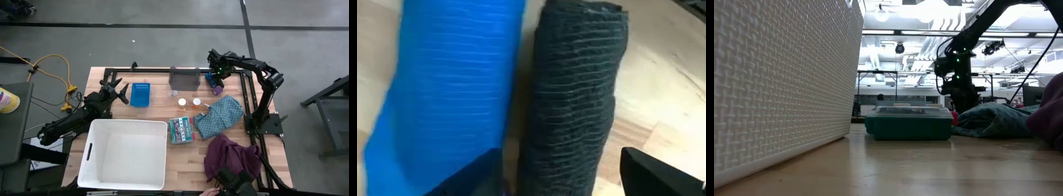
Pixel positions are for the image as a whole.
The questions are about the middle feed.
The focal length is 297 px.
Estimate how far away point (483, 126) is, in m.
0.109
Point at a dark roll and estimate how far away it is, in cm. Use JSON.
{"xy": [569, 117], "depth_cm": 10.7}
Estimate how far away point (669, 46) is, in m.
0.148
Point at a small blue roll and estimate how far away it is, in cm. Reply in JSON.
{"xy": [462, 62], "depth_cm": 10.0}
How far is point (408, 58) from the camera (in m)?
0.101
